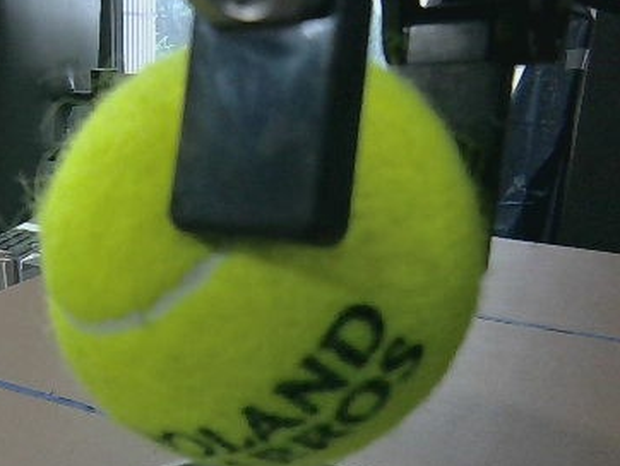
* **further back: the surface at (348, 382) or the surface at (2, 89):** The surface at (2, 89).
* **further back: the surface at (617, 427) or the surface at (372, 201):** The surface at (617, 427).
* **the surface at (350, 233) depth estimate:** 9.6 cm.
* **the surface at (2, 89) to the surface at (350, 233) dist:** 96.9 cm.
* **the surface at (221, 165) distance from viewpoint:** 9.6 cm.
